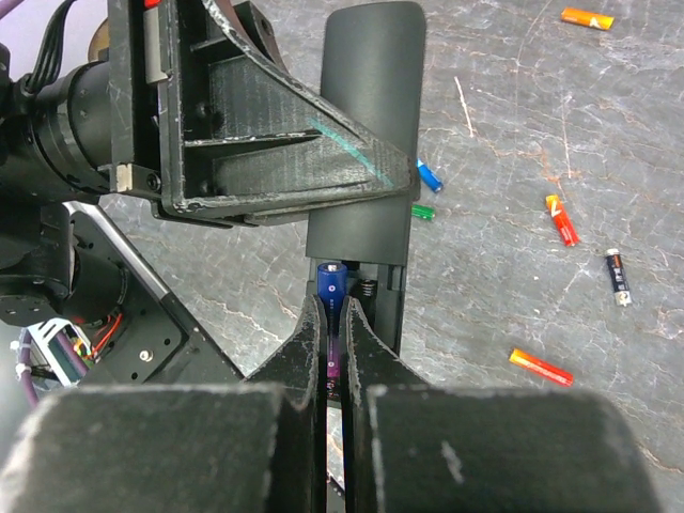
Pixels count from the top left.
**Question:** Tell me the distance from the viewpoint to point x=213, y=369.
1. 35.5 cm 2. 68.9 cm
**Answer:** 1

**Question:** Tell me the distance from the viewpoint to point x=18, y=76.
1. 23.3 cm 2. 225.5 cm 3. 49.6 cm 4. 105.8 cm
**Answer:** 3

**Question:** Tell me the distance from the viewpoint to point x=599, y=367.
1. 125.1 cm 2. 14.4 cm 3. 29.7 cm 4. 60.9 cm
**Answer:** 3

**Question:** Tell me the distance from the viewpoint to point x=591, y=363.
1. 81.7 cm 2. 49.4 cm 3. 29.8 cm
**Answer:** 3

